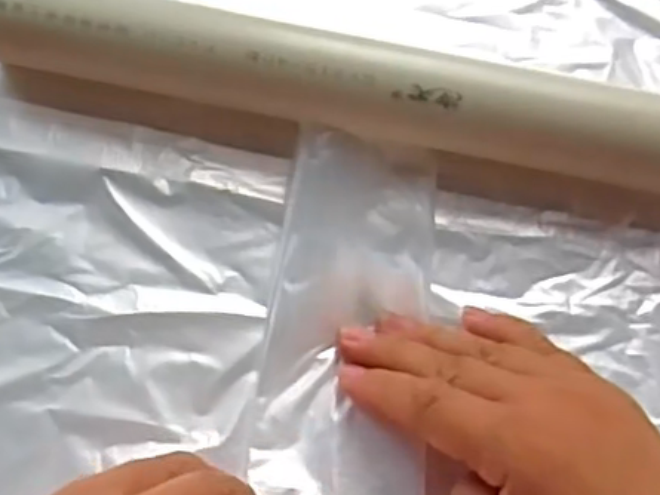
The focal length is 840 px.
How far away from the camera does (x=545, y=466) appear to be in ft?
0.88

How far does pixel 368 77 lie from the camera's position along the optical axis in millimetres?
323

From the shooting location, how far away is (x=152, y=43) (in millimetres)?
316

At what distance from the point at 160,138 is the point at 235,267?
0.06m

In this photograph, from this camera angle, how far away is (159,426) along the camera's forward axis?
315 mm

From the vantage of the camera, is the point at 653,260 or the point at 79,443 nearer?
the point at 79,443

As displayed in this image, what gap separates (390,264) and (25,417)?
149 mm

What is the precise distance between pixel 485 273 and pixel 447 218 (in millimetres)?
26

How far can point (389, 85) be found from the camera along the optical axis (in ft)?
1.06

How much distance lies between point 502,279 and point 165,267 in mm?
133

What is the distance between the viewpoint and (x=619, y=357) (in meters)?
0.34

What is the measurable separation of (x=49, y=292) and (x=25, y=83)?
0.297 feet

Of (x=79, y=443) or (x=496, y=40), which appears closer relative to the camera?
(x=79, y=443)

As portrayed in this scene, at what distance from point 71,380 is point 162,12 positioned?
5.72 inches

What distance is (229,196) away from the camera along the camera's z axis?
1.115 feet

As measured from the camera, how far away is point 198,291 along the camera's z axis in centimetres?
32.9

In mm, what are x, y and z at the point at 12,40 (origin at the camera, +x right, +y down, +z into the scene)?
(-125, -81, 312)

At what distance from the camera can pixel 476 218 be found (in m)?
0.35

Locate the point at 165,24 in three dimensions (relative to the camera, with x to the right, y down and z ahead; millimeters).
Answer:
(-64, -87, 316)

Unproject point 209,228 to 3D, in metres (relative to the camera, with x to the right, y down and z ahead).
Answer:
(-0.049, -0.008, 0.336)
